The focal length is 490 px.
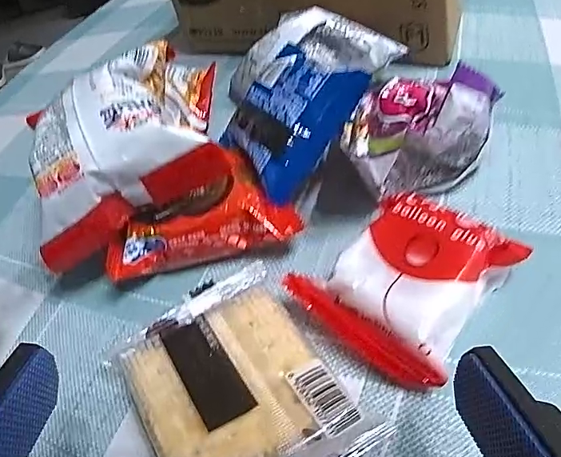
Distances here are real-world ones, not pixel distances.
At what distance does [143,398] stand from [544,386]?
0.469 ft

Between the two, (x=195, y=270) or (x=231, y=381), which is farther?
(x=195, y=270)

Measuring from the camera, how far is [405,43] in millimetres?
306

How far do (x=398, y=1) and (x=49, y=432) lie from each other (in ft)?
1.01

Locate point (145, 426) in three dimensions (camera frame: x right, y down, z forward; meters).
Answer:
(-0.051, 0.076, 0.172)

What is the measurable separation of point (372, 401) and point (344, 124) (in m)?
0.12

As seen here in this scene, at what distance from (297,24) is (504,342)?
0.690 feet

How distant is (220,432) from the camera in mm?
150

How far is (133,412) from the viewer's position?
0.18 metres

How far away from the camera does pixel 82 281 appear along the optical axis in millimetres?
234

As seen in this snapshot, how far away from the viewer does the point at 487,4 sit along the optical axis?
1.217 ft

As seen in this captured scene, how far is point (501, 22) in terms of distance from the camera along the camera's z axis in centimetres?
34.3

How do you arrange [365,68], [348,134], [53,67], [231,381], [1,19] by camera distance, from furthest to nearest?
1. [1,19]
2. [53,67]
3. [365,68]
4. [348,134]
5. [231,381]

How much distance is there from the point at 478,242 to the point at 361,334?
0.05 m

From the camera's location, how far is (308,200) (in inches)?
9.48

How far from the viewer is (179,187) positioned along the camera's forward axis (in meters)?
0.20

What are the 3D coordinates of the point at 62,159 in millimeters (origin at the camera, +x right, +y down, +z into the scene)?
(-92, -29, 192)

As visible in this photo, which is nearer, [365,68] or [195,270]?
[195,270]

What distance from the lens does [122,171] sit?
0.19m

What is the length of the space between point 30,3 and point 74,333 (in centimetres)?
306.7

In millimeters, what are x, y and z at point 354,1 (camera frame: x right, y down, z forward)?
(51, -151, 300)

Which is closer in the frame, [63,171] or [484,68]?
[63,171]

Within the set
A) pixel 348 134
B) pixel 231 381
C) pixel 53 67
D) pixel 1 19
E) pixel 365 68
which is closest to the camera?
pixel 231 381
